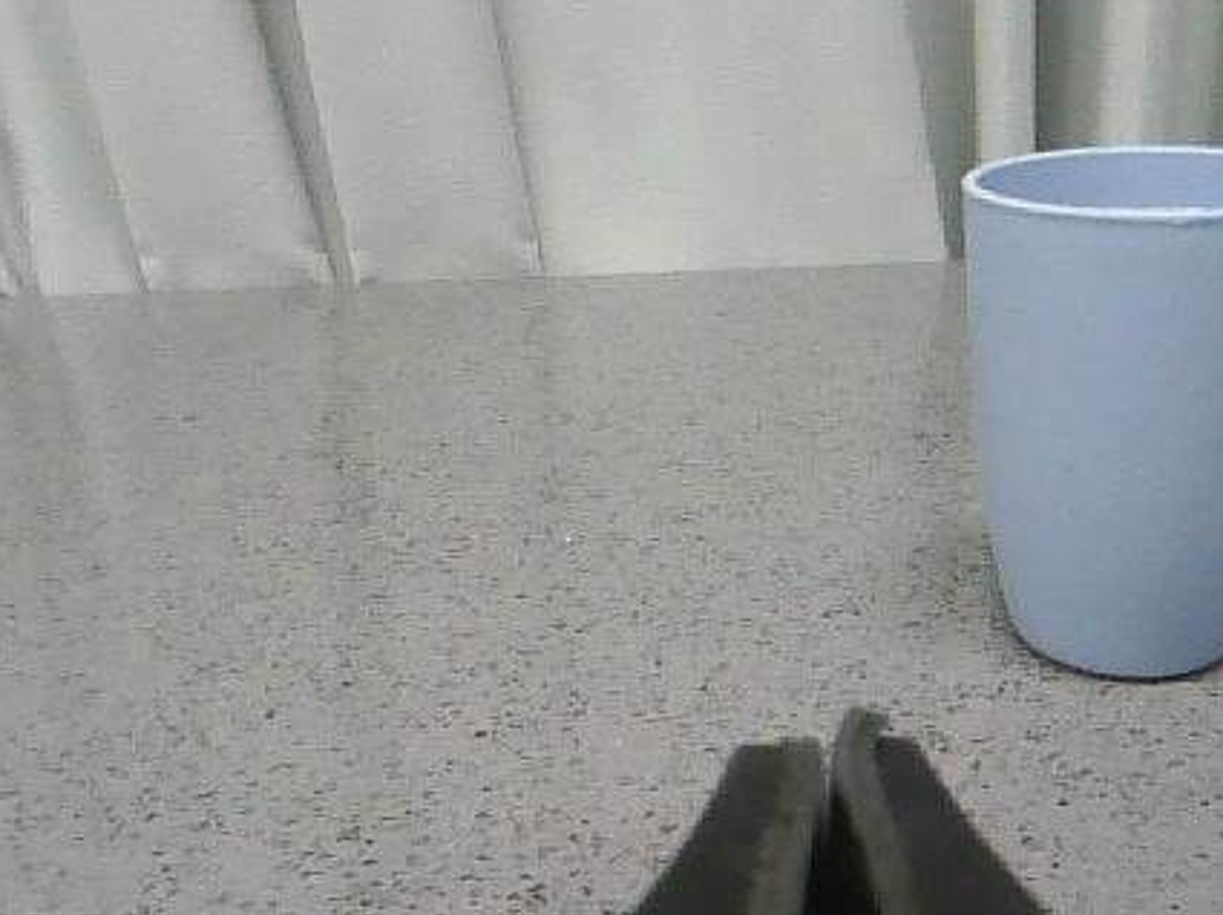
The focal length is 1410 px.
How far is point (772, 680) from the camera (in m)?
0.31
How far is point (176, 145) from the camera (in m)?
0.63
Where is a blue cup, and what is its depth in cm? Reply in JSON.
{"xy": [1158, 404], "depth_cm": 27.3}
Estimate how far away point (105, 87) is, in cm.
61.7
